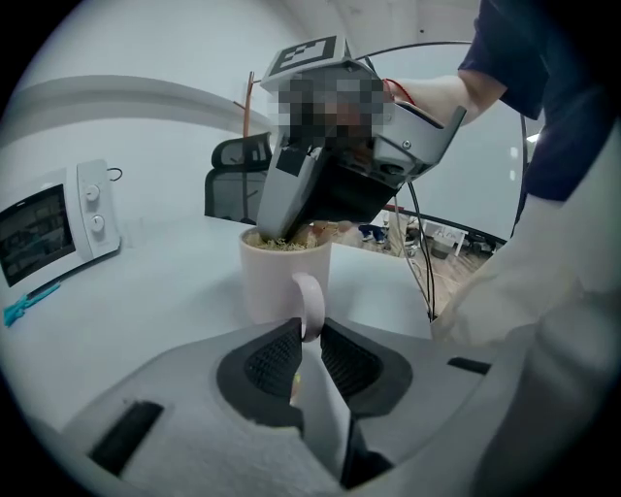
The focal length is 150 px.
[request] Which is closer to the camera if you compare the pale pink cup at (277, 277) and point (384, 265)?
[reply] The pale pink cup at (277, 277).
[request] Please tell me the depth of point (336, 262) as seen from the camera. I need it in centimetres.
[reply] 28.9 cm.
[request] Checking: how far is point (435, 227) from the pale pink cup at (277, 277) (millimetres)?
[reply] 3708 mm.
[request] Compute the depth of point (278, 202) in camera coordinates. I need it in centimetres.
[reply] 11.3 cm.
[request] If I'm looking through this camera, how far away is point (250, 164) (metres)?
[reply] 0.584 m.
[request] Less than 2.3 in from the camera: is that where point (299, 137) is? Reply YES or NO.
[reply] NO.
